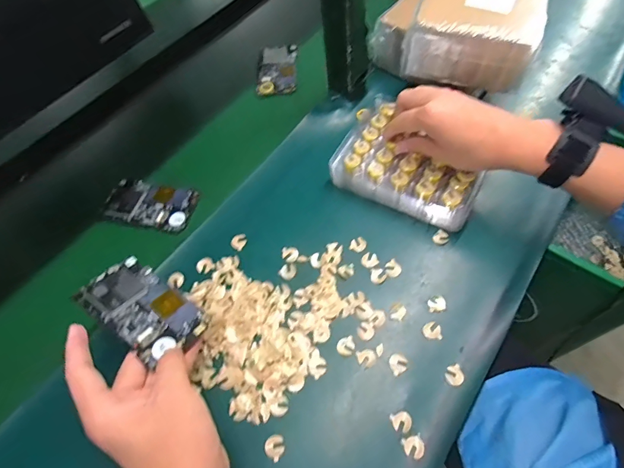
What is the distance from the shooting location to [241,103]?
26.57 inches

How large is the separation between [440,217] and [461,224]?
0.085 ft

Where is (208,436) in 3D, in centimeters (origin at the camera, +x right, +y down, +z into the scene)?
(-7.5, 14.8, 28.9)

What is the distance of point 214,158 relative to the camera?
2.228 feet

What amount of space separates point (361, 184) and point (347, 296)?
0.14m

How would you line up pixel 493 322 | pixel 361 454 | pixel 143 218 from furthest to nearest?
pixel 143 218
pixel 493 322
pixel 361 454

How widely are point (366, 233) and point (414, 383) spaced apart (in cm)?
17.7

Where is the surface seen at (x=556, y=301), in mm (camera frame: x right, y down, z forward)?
(465, 128, 723)

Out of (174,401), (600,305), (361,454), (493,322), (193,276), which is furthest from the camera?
(600,305)

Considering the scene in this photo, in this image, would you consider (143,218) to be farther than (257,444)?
Yes

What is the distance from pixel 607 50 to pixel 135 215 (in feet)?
2.52

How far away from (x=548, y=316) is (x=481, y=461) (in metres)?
0.38

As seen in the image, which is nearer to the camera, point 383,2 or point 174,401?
point 174,401

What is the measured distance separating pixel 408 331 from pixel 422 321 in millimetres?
18

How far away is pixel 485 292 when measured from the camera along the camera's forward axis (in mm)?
410

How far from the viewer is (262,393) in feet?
1.25

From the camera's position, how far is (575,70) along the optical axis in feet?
1.96

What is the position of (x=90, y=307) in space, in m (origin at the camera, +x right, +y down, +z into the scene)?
(-0.207, 0.069, 0.377)

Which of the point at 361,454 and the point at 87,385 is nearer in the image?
the point at 87,385

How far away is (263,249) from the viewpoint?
1.529 ft

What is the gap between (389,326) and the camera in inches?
15.95

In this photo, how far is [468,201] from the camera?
44.0 centimetres

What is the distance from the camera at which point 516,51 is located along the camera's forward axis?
1.356ft
